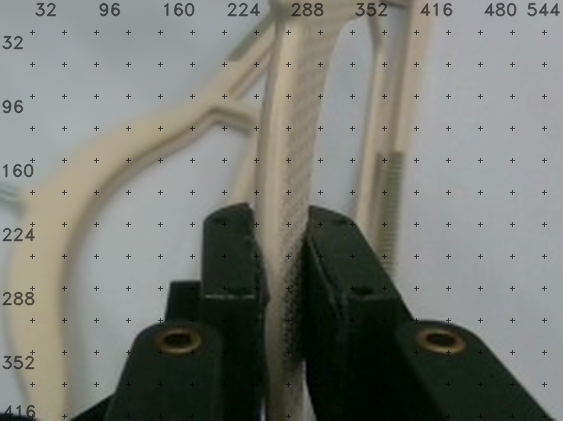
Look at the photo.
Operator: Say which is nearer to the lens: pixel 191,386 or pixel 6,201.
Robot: Pixel 191,386
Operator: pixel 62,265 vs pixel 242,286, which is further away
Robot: Pixel 62,265
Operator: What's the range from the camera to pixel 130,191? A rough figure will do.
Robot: 21 centimeters
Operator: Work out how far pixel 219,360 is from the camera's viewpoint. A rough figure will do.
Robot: 7 centimeters
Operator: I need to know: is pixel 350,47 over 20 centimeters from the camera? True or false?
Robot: True
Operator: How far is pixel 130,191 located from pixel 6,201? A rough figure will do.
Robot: 4 centimeters
